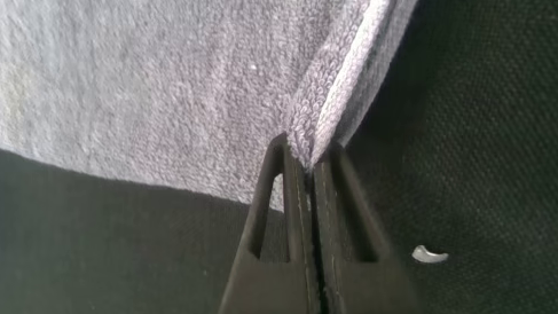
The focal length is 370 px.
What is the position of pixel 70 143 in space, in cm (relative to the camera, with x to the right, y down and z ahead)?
(-10.6, -0.7, 18.8)

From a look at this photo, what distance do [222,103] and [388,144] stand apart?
6.6 centimetres

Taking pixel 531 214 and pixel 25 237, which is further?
pixel 25 237

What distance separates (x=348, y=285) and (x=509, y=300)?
0.081 metres

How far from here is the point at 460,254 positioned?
5.08 inches

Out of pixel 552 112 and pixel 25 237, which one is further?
pixel 25 237

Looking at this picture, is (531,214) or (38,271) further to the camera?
(38,271)

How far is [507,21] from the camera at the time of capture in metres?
0.112

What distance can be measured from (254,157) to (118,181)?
80mm

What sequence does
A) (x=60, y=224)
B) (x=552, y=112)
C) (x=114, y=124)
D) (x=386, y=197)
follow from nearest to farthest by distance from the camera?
(x=552, y=112), (x=386, y=197), (x=114, y=124), (x=60, y=224)

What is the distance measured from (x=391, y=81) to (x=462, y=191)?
0.145 feet

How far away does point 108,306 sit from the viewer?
0.671 feet

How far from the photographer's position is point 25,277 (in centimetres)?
23.0

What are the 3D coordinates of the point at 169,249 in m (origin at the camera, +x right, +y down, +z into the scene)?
(-0.053, 0.045, 0.180)

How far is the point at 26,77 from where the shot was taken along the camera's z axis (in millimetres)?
186

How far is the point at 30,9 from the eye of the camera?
17.5 centimetres

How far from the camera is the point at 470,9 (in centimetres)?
11.5

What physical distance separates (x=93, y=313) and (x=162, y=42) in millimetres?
160

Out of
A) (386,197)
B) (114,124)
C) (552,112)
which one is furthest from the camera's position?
(114,124)

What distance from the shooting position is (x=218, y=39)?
0.144 m

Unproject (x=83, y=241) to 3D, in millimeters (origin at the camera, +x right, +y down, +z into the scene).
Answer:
(-108, 46, 203)

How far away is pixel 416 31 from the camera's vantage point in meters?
0.122
